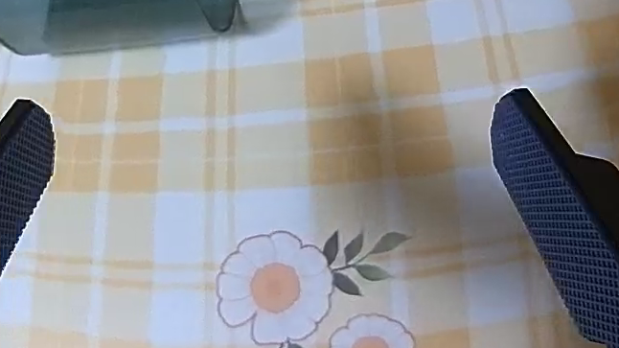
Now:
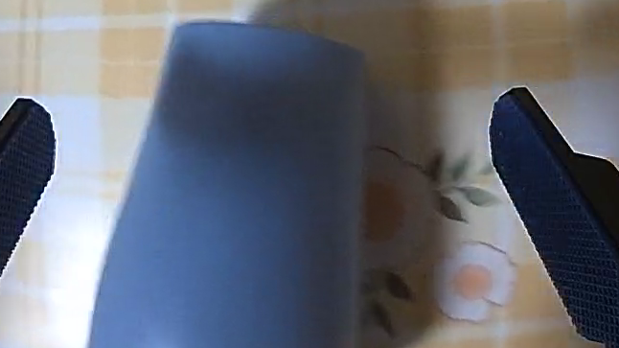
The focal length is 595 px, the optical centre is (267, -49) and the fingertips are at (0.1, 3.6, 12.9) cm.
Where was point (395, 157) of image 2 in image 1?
[295, 240]
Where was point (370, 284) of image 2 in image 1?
out of view
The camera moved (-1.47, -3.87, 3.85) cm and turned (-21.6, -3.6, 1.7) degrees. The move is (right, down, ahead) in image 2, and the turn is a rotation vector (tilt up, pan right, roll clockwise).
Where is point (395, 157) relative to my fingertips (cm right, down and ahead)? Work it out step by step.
Match in image 1: (295, 240)
Lens distortion: too large to triangulate
Estimated depth ≈ 16.8 cm
Right of the camera ≈ 3.8 cm
Down from the camera ≈ 6.2 cm
Offset = (right, down, depth) - fingertips = (3.8, 6.2, 16.8) - (0.1, 3.6, 12.9) = (3.7, 2.6, 3.9) cm
Between the fingers? no
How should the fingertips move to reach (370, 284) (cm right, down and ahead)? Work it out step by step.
Match in image 1: out of view, so can't triangulate
Estimated depth ≈ 16.0 cm
Right of the camera ≈ 3.2 cm
Down from the camera ≈ 10.2 cm
Offset = (right, down, depth) - fingertips = (3.2, 10.2, 16.0) - (0.1, 3.6, 12.9) = (3.1, 6.6, 3.1) cm
Between the fingers? no
